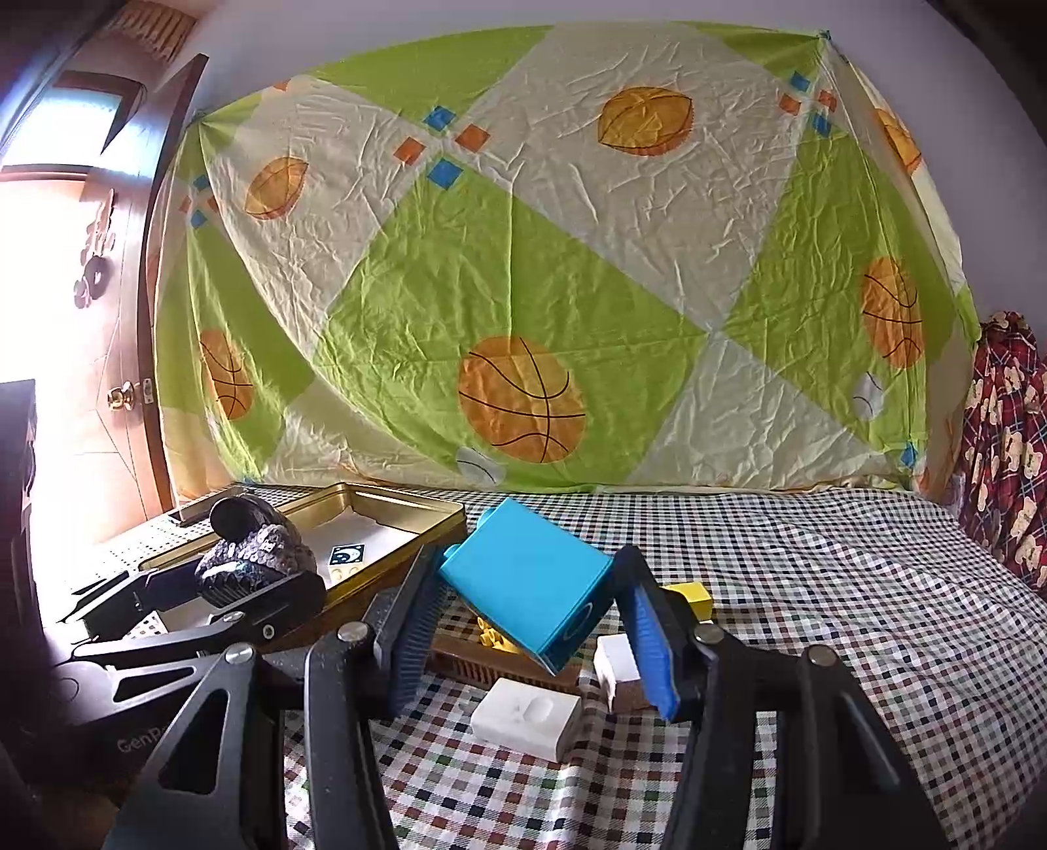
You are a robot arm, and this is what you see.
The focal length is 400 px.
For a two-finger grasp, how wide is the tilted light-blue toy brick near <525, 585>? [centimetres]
4.3
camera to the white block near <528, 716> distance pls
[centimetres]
16.7
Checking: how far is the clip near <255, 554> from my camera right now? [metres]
0.133
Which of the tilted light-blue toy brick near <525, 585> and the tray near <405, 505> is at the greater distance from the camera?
tray
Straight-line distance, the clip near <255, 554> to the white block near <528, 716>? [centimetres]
14.6
